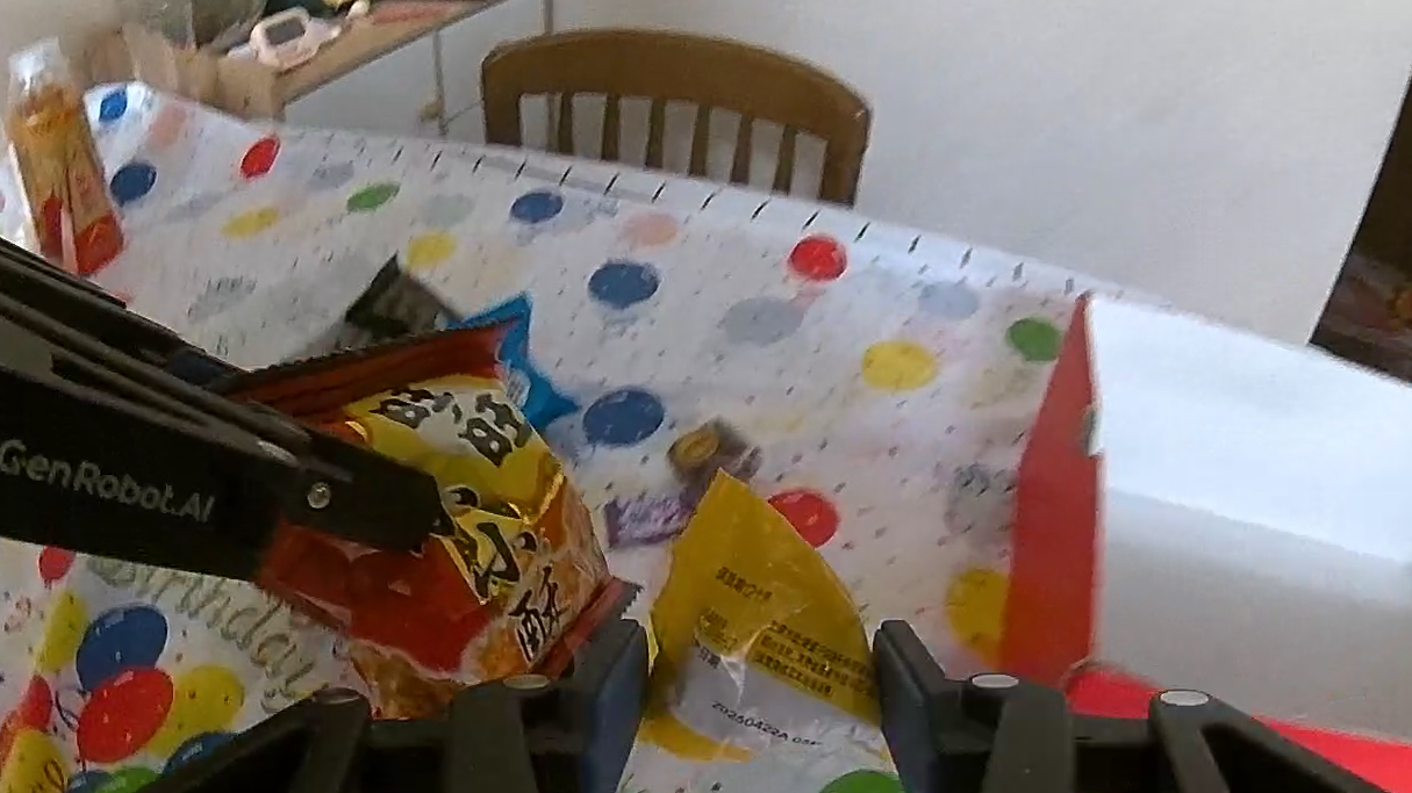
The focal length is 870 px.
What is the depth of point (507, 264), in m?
0.543
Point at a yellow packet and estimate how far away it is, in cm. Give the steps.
Position in the image: (765, 656)
Edges: (653, 612), (860, 623)
Size in the image = √((860 − 653)² + (623 − 612)²) = 207 px
Actual size ≈ 3.3 cm
Depth = focal length × actual size ÷ size in the image = 870 × 3.3 ÷ 207 = 13.9 cm
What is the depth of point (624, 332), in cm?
49.3
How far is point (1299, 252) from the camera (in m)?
1.113
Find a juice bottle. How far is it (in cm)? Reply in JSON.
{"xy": [80, 232], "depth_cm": 49.0}
